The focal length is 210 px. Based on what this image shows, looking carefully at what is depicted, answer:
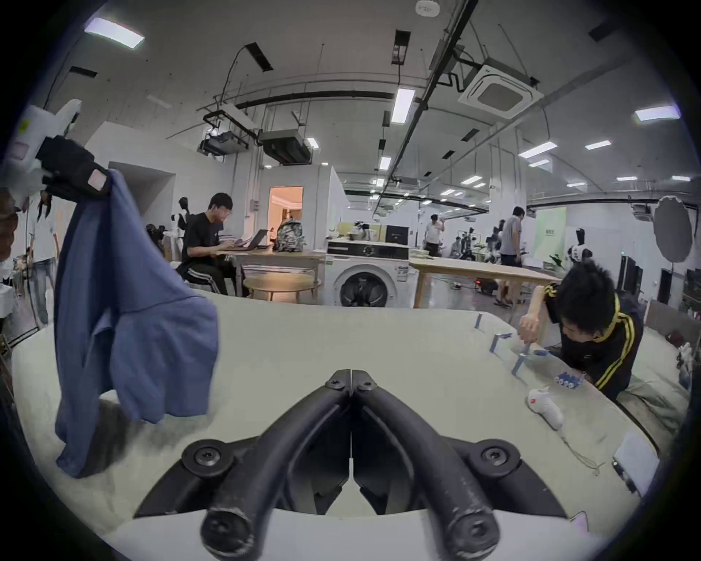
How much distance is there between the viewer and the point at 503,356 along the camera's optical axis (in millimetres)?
534

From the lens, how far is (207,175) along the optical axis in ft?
14.40

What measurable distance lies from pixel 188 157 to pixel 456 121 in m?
7.75

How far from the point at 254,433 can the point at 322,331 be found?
44.9 centimetres

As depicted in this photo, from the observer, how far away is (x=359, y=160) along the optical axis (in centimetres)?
685.5

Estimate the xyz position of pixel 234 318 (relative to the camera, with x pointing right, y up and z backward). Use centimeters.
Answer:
(-45.1, -14.7, -71.9)

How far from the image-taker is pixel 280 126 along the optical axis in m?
5.42

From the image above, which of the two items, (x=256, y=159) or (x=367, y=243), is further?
(x=256, y=159)

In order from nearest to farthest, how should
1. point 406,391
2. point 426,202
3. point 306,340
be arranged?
point 406,391 < point 306,340 < point 426,202

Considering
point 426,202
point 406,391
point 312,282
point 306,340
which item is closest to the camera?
point 406,391

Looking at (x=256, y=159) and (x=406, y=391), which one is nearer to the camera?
(x=406, y=391)

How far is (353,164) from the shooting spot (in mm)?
6955

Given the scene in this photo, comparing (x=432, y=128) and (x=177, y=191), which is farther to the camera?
(x=432, y=128)

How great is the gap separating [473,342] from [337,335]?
0.49 m

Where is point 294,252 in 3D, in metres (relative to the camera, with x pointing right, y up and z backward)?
(-0.451, 0.227, -1.627)

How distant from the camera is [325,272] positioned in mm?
1457

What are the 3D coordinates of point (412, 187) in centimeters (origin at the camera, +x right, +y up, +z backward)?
(239.9, 359.8, -725.0)

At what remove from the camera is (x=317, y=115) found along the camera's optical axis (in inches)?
204.35

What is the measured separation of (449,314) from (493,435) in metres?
0.69

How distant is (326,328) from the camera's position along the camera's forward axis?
0.73m

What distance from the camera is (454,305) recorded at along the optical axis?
309.2cm

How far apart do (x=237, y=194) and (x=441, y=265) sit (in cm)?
612.5

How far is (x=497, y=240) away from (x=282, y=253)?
402.5 centimetres
